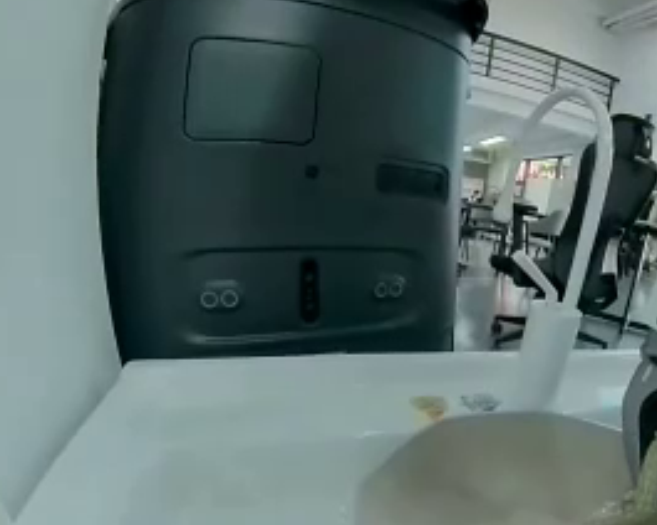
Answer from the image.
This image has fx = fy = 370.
Distance of the point at (330, 330) from the lens? In meters, please. Roughly is fine.
=> 0.54 m
camera to the pan at (484, 476) distance pls
In meters, please. Roughly is fine.
=> 0.29 m
What's the distance to the tall black bin at (298, 147) from the camera position? In meters, please. Roughly is fine.
=> 0.49 m
From the camera, how far is the point at (137, 236)? In meters, please. Roughly is fine.
=> 0.48 m
The point at (192, 87): how much farther than the point at (546, 496)? In meters, please. Roughly is fine.
=> 0.18 m
I'm trying to figure out if the point at (154, 454) or the scrubber at (645, 503) is closer to the camera. Which?
=> the scrubber at (645, 503)
